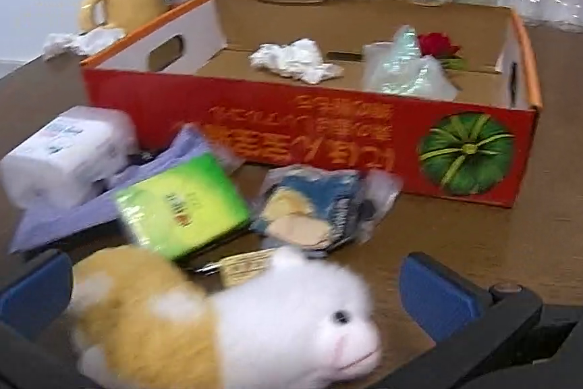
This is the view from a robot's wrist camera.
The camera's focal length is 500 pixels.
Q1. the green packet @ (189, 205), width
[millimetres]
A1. 67 millimetres wide.

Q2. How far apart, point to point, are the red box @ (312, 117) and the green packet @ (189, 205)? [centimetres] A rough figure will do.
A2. I'd say 10 centimetres.

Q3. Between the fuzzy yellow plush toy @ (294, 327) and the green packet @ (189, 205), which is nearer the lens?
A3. the fuzzy yellow plush toy

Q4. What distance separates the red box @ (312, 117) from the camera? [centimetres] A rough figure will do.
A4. Roughly 31 centimetres.

